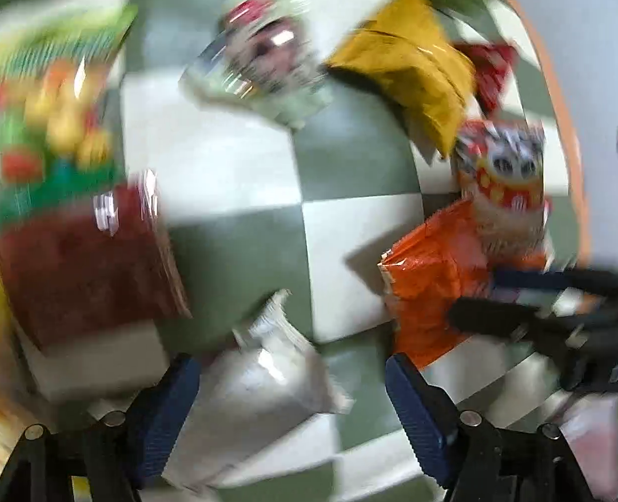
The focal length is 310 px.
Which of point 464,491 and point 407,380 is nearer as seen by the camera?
point 464,491

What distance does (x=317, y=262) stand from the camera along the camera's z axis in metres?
0.176

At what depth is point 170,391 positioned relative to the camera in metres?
0.083

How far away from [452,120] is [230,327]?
0.628ft

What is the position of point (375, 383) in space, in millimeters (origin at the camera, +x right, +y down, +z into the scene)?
(48, 93, 198)

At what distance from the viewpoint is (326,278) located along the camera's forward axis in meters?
0.178

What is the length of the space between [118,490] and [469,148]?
0.252 metres

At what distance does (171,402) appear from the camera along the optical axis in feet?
0.268

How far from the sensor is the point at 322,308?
0.586 ft

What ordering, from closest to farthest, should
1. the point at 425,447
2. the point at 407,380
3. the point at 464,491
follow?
the point at 464,491, the point at 425,447, the point at 407,380

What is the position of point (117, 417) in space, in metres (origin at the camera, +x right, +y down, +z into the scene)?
(-0.056, 0.048, 0.067)

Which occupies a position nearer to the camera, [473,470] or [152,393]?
[473,470]

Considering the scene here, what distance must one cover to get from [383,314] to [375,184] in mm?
84

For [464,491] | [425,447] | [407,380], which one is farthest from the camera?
[407,380]

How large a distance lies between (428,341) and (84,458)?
0.188 m

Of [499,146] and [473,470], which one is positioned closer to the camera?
[473,470]

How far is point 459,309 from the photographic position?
175 mm

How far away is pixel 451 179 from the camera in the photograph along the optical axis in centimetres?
21.0

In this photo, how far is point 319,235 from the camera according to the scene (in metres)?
0.175

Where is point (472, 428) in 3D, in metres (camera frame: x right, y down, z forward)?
(0.047, 0.048, 0.066)

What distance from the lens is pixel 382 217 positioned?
0.189m

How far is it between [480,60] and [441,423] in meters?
0.264

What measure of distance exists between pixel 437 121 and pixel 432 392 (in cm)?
16.4
